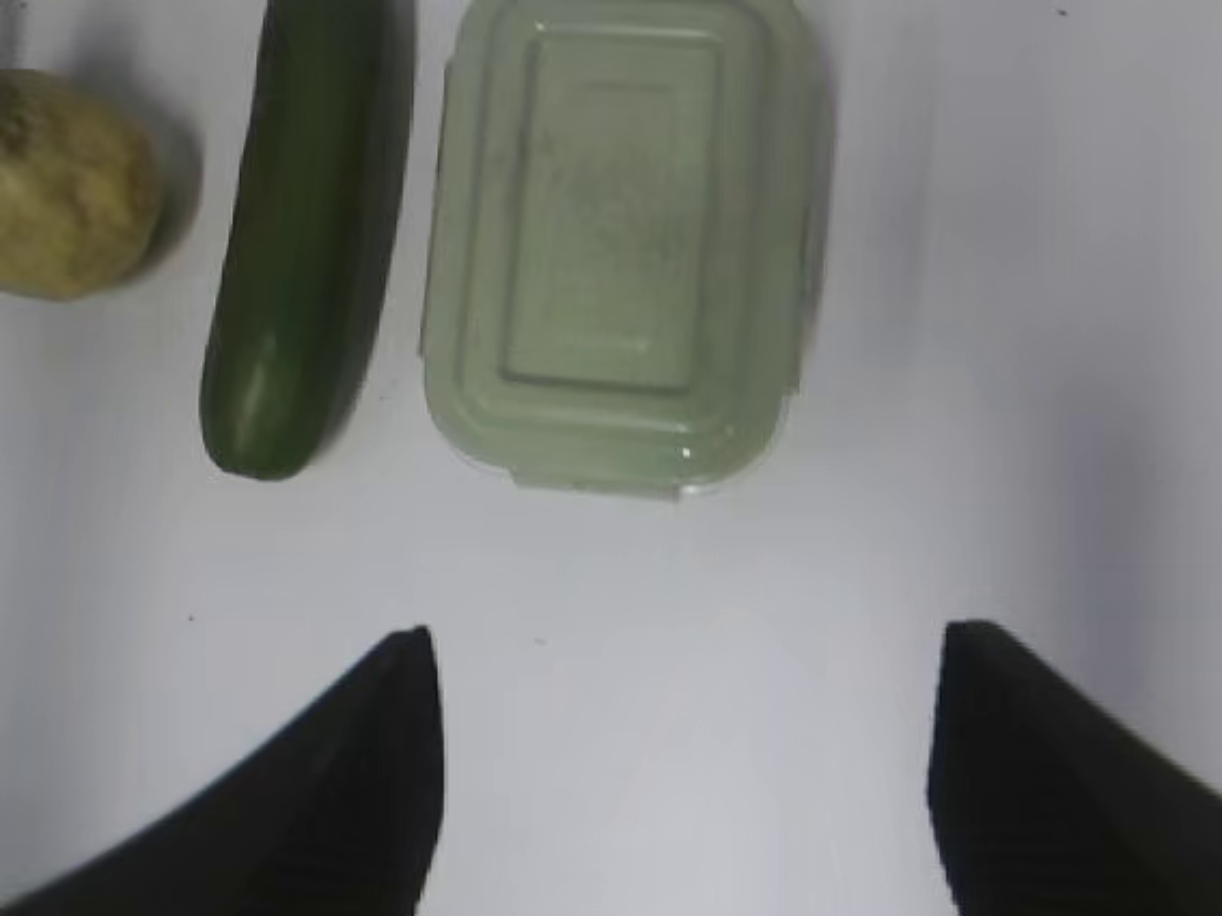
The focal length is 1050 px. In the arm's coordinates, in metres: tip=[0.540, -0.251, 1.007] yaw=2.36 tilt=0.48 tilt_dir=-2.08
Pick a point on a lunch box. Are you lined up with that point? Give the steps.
Lunch box: pixel (623, 238)
Going straight down, the gripper lands at: (762, 579)
Gap right in the picture ≈ -0.034 m
Gap up in the picture ≈ 0.093 m
Picture right, in the arm's axes = (cos(yaw), sin(yaw)) = (cos(2.36), sin(2.36)) = (-0.710, 0.704)
Picture up, in the arm's axes = (-sin(yaw), cos(yaw)) = (-0.704, -0.710)
Move = gap right × picture right + gap up × picture up = -0.034 × (-0.710, 0.704) + 0.093 × (-0.704, -0.710) = (-0.041, -0.090) m
Goal = tip + move = (0.540, -0.251) + (-0.041, -0.090) = (0.499, -0.341) m
Distance to move = √((-0.041)² + (-0.090)²) = 0.099 m
Lined up (within 0.02 m)? 0.099 ≥ 0.02, so no
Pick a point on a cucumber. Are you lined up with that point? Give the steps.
Cucumber: pixel (304, 225)
Going straight down, the gripper lands at: (762, 579)
Gap right in the picture ≈ -0.133 m
Gap up in the picture ≈ 0.105 m
Picture right, in the arm's axes = (cos(yaw), sin(yaw)) = (cos(2.36), sin(2.36)) = (-0.710, 0.704)
Picture up, in the arm's axes = (-sin(yaw), cos(yaw)) = (-0.704, -0.710)
Move = gap right × picture right + gap up × picture up = -0.133 × (-0.710, 0.704) + 0.105 × (-0.704, -0.710) = (0.021, -0.168) m
Goal = tip + move = (0.540, -0.251) + (0.021, -0.168) = (0.561, -0.419) m
Distance to move = √(0.021² + (-0.168)²) = 0.169 m
Lined up (within 0.02 m)? 0.169 ≥ 0.02, so no
